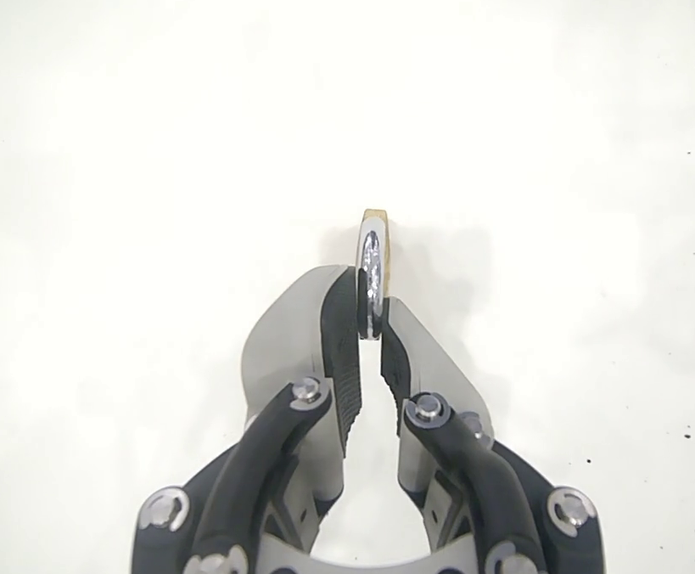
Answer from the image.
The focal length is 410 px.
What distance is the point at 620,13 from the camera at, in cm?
14.9 centimetres
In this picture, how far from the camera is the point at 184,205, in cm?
18.1 centimetres
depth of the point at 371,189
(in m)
0.170 metres
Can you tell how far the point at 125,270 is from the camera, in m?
0.187 metres
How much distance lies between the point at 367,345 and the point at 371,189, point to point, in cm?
6.6 centimetres
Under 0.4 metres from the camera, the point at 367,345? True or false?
True
